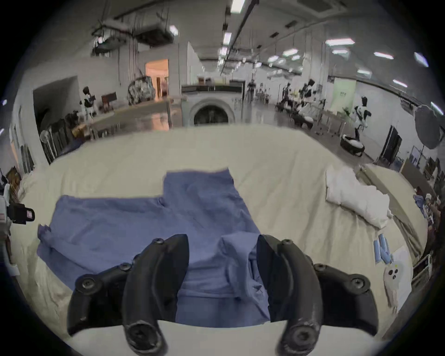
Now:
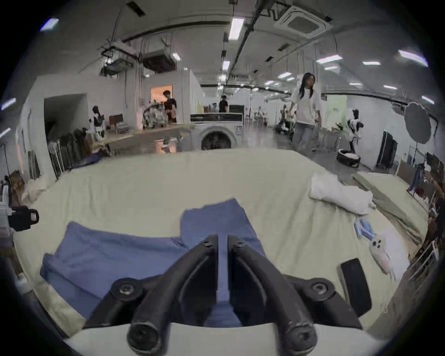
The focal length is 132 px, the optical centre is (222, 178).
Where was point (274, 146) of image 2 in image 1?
[275, 124]
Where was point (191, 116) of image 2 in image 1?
[182, 87]
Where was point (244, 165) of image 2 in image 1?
[240, 147]
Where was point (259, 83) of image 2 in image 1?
[263, 58]
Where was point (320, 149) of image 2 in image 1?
[324, 132]
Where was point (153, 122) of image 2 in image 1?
[138, 97]
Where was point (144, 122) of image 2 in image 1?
[129, 97]
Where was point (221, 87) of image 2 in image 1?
[221, 61]
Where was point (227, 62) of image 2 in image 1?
[229, 36]
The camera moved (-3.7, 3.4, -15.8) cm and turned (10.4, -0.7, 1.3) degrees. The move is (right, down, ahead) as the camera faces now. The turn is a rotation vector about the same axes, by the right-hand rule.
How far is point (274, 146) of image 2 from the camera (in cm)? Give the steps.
Same point in image 1: (275, 124)
Lens distortion: too large to triangulate
Depth ≈ 385.5 cm
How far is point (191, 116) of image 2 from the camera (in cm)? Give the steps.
Same point in image 1: (182, 87)
Lens distortion: too large to triangulate
Depth ≈ 131.3 cm
